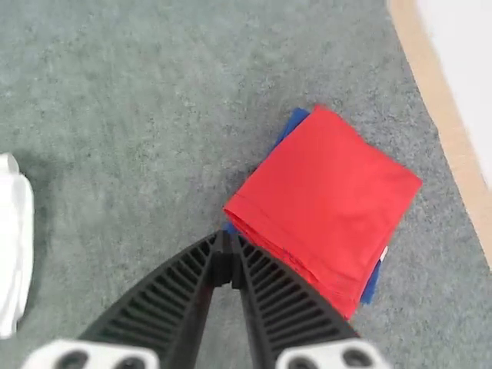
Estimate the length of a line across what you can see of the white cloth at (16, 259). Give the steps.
Real size ≈ 13.8 cm
Edges: (16, 163), (16, 327)
Size in the image = 327 - 163 = 164 px
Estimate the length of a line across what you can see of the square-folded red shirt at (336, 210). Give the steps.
Real size ≈ 14.2 cm
Edges: (268, 156), (383, 248)
Size in the image = sqrt((383 - 268)^2 + (248 - 156)^2) = 147 px
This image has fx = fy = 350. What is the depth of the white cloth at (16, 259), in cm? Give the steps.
Depth = focal length * real size / size in the image = 350 * 13.8 / 164 = 29.5 cm
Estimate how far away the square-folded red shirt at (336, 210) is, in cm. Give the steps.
Depth = focal length * real size / size in the image = 350 * 14.2 / 147 = 33.8 cm
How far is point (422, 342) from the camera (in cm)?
36.6
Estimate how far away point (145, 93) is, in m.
0.359
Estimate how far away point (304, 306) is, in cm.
9.4
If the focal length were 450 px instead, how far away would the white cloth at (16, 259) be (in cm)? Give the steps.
Depth = focal length * real size / size in the image = 450 * 13.8 / 164 = 37.9 cm
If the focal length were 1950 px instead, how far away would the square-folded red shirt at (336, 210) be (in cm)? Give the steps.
Depth = focal length * real size / size in the image = 1950 * 14.2 / 147 = 188.4 cm
